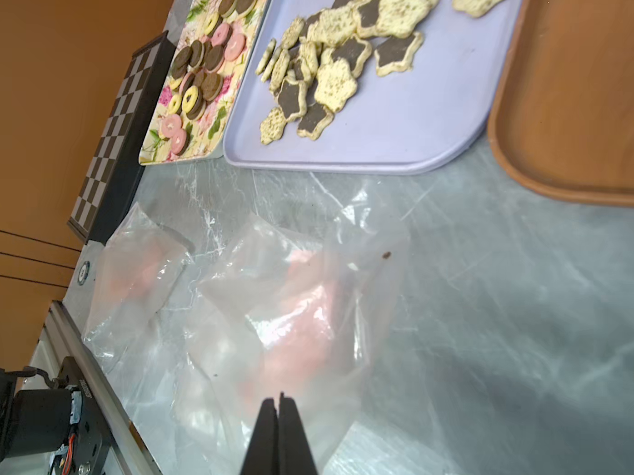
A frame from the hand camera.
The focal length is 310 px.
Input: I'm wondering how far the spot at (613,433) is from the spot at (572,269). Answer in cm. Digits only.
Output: 5.2
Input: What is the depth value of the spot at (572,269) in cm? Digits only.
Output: 13.1
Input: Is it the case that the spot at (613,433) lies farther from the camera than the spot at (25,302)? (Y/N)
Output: N
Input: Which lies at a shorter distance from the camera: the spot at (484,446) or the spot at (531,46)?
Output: spot at (484,446)
